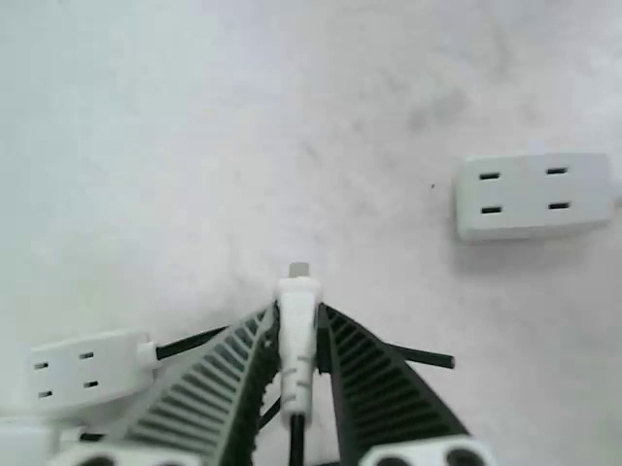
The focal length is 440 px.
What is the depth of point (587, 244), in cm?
15.1
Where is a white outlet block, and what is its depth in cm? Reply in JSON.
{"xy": [535, 194], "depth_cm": 15.3}
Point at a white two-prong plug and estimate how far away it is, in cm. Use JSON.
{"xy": [296, 289], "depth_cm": 13.5}
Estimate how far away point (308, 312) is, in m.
0.130
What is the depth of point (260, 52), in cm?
17.6
